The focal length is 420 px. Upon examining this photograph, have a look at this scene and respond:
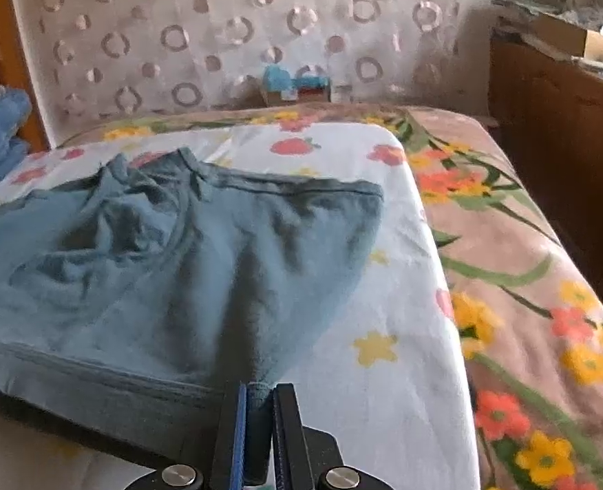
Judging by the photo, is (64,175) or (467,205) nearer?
(64,175)

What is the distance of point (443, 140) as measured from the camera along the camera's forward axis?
119.3cm

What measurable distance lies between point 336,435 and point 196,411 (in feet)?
0.227

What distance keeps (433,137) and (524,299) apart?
2.400ft

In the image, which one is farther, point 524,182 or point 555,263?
point 524,182

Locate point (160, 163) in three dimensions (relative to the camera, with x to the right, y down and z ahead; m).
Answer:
(-0.139, -0.084, 0.404)

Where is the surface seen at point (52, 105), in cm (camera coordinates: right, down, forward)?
(-140.6, -84.6, 205.7)

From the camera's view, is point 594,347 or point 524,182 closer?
point 594,347

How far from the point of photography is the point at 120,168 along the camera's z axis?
0.388m

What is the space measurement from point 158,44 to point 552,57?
181.9 cm

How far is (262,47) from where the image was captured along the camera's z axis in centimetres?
196.3

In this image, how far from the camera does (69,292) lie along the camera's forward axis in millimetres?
239

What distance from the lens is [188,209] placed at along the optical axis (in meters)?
0.320

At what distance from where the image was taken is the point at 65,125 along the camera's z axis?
2.135m

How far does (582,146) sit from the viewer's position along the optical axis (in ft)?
4.114

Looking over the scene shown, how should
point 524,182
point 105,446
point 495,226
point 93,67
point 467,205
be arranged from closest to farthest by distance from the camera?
point 105,446, point 495,226, point 467,205, point 524,182, point 93,67

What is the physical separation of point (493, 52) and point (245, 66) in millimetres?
1274

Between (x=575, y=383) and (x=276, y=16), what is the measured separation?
1.976 metres

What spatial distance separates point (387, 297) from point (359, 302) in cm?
1.7

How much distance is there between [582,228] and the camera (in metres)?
1.280

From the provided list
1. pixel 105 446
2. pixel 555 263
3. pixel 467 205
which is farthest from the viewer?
pixel 467 205

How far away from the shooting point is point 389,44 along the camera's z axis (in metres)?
1.897

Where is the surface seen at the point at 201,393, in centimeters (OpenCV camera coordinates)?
(-3.3, 5.0, 13.4)
